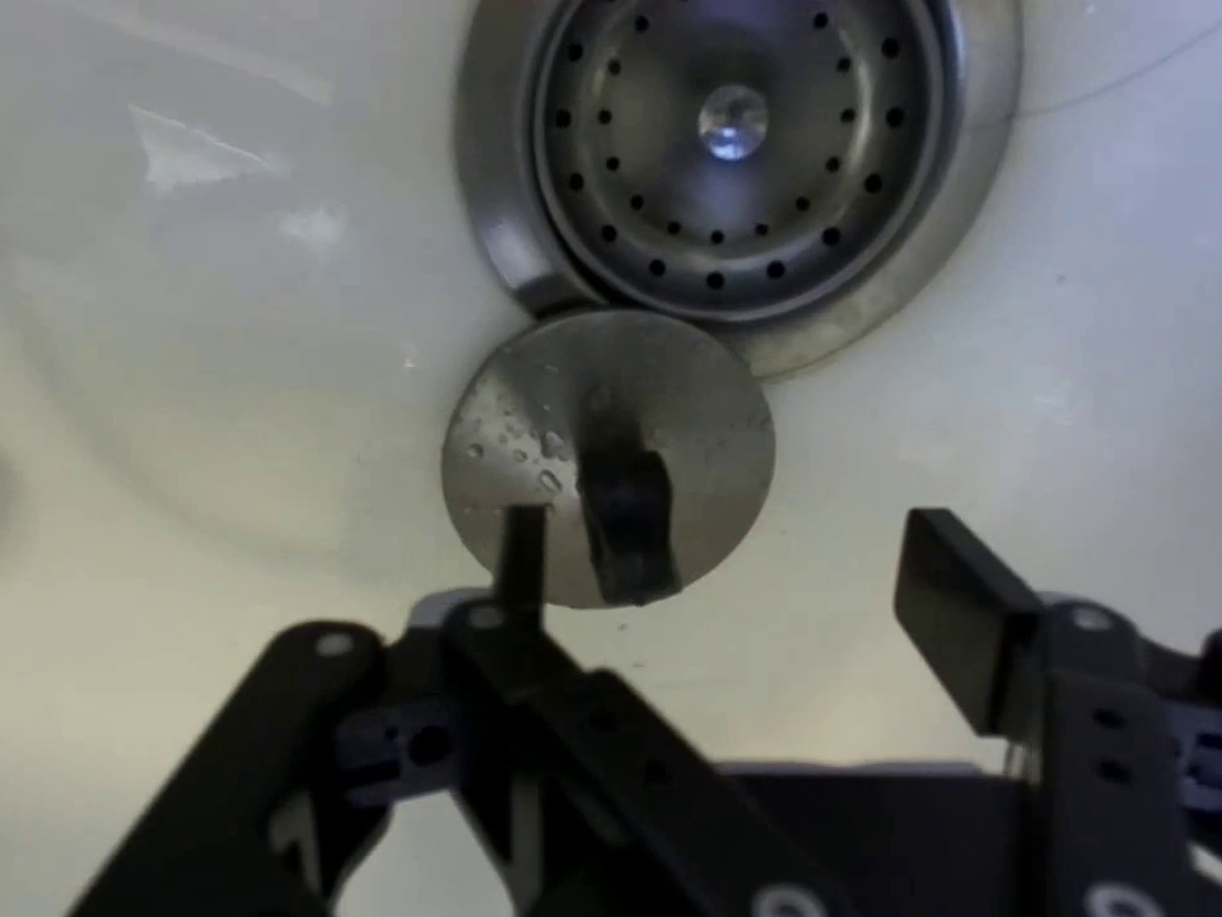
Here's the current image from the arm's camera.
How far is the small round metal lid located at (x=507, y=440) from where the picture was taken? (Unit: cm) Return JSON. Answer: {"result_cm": 20.2}
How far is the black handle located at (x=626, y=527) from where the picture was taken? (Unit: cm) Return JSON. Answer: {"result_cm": 18.1}
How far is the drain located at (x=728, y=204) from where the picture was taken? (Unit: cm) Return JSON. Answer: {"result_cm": 19.3}
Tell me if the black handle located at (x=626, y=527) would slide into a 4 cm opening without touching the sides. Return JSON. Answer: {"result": true}
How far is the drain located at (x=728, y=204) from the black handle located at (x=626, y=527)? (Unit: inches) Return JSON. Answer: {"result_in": 2.8}
